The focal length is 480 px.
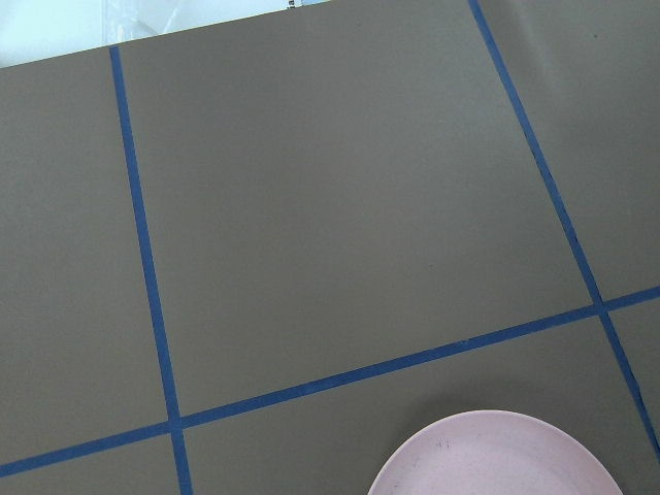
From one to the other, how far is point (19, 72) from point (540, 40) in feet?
1.864

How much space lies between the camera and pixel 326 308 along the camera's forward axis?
447mm

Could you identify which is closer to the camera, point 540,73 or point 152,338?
point 152,338

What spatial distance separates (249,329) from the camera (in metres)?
0.441

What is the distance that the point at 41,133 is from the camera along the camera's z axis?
490 millimetres

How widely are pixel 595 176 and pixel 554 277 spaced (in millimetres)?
119

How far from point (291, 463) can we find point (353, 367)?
9.7cm

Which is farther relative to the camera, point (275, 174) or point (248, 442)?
point (275, 174)

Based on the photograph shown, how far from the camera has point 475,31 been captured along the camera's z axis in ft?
1.742

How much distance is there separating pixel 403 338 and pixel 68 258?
0.326 metres

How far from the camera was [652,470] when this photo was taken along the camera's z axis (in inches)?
16.23

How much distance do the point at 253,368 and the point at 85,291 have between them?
0.573 ft

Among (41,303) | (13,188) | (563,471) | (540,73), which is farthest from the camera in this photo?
(540,73)

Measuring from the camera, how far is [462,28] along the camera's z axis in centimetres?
53.2

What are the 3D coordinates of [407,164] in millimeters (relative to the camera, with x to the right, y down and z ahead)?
(79, -87, 487)

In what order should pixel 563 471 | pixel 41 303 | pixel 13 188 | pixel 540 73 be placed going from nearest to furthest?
pixel 563 471, pixel 41 303, pixel 13 188, pixel 540 73

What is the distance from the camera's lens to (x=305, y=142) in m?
0.492

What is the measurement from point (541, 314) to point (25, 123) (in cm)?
55.0

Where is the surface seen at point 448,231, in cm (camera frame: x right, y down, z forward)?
(11.6, -1.8, 46.8)

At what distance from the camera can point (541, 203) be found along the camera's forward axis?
477 millimetres

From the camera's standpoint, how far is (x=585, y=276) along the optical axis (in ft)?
1.502

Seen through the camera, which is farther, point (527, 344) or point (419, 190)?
point (419, 190)

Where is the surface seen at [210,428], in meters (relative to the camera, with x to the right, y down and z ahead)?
(-0.104, 0.156, 0.418)
